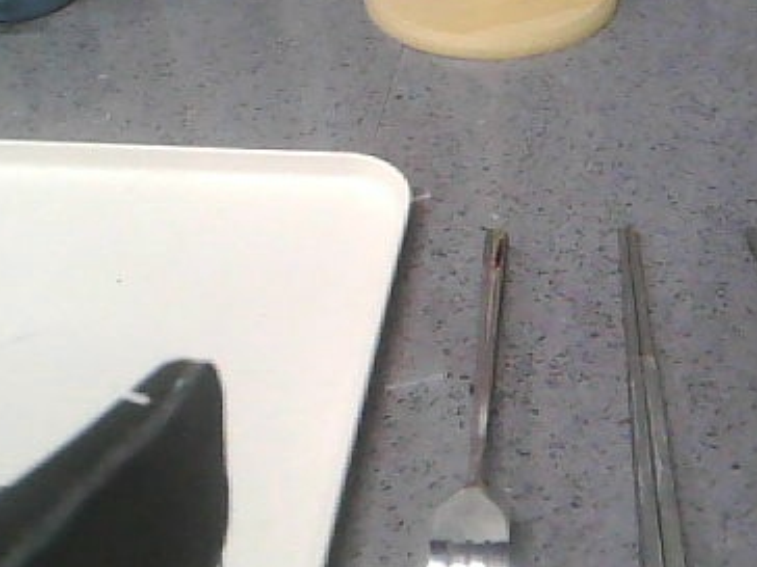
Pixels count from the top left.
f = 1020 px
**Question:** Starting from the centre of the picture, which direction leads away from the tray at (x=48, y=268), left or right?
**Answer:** right

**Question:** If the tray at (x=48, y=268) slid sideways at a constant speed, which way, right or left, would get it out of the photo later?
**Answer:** right

